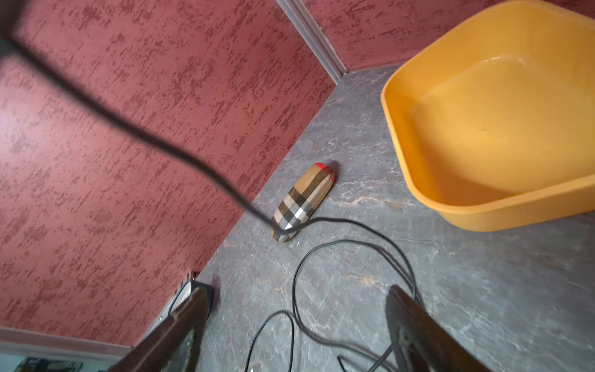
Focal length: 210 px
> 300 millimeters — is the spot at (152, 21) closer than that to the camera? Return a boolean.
False
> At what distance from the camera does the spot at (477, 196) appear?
215 millimeters.
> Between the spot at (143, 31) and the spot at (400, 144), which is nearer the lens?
The spot at (400, 144).
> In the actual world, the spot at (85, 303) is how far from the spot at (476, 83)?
942 millimeters.
